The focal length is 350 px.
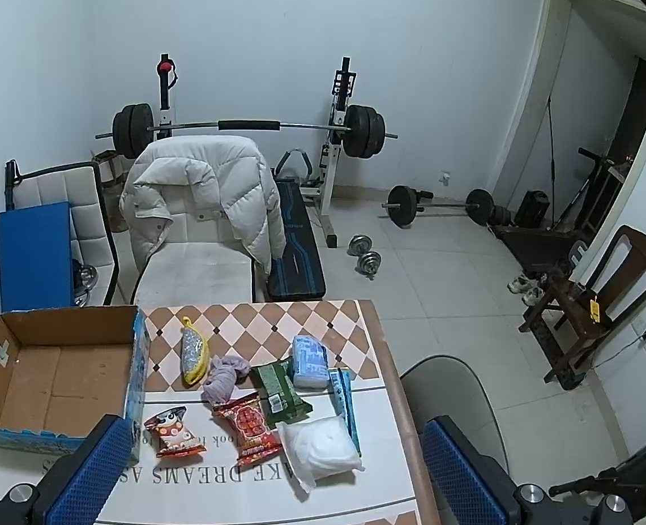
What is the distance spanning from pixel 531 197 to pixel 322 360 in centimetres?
311.6

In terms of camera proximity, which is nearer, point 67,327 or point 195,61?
point 67,327

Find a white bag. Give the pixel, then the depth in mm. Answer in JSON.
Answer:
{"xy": [325, 451], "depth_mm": 494}

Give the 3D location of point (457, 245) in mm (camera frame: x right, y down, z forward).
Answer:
(1005, -151, 2456)

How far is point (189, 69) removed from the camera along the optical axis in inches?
71.07

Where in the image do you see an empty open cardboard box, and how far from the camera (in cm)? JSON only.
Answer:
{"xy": [52, 379], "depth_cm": 49.9}

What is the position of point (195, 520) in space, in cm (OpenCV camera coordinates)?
(-18.8, 38.8, 39.3)

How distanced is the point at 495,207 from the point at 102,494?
10.435 ft

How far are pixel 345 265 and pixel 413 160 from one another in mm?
1166

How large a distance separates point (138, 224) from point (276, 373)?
940mm

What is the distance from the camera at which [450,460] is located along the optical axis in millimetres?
85

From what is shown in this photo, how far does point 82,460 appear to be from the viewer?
64 millimetres

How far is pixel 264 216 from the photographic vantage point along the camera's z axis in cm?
127.6

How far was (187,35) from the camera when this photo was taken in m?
1.651

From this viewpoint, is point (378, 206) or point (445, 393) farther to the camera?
point (378, 206)

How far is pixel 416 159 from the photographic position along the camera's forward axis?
2601 mm

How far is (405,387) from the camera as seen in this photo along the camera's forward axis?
25.97 inches

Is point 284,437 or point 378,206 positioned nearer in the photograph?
point 284,437

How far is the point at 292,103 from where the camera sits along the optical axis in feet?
7.005
